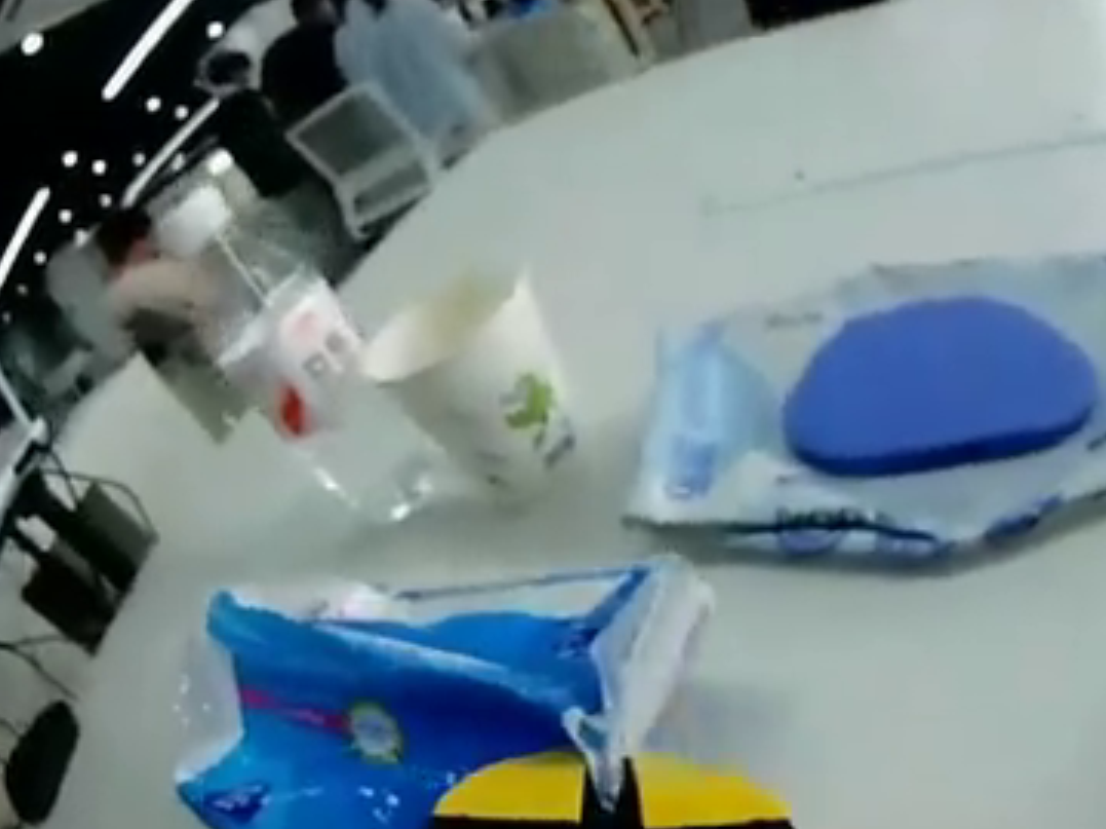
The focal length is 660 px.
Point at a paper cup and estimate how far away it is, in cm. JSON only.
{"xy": [466, 359], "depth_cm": 21.7}
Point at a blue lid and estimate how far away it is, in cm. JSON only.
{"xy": [925, 386], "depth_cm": 19.7}
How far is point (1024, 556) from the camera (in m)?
0.155
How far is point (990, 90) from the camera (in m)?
0.363
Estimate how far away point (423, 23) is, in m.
2.148
